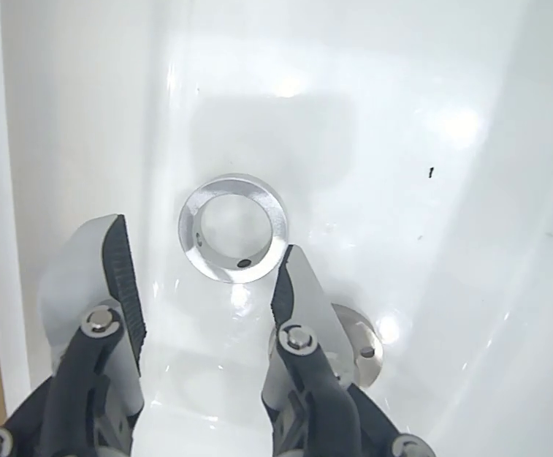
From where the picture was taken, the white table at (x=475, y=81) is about 6.1 in away.
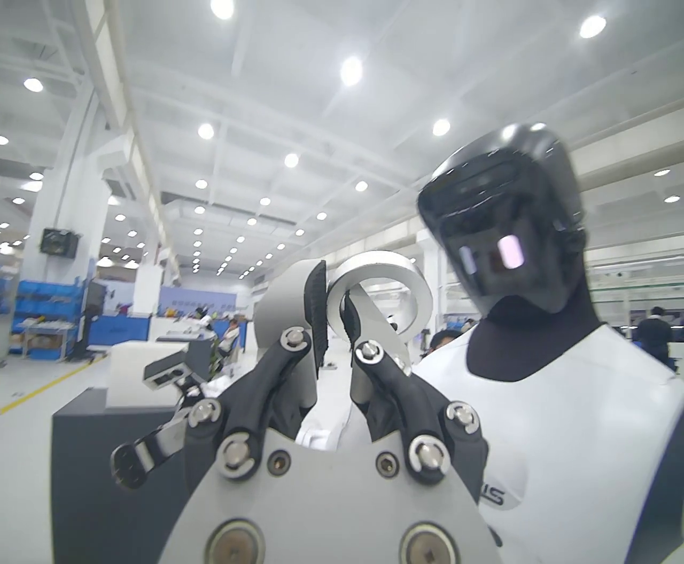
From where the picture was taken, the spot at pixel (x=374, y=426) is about 3.4 in away.
